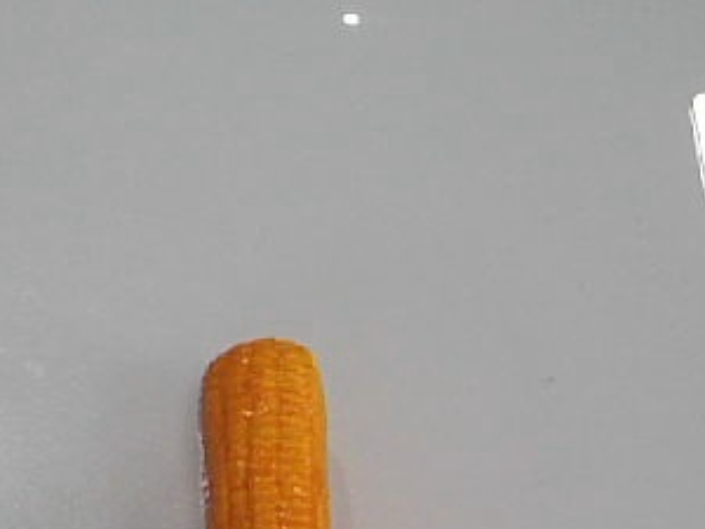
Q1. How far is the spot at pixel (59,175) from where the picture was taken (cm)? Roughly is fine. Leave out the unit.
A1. 50

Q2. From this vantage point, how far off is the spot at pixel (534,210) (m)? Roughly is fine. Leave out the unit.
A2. 0.52

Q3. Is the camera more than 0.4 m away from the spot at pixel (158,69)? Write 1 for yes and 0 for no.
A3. 1

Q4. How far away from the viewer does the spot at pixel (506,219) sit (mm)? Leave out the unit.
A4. 511

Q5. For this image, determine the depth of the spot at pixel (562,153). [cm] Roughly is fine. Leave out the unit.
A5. 54

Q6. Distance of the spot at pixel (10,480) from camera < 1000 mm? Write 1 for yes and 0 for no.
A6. 1

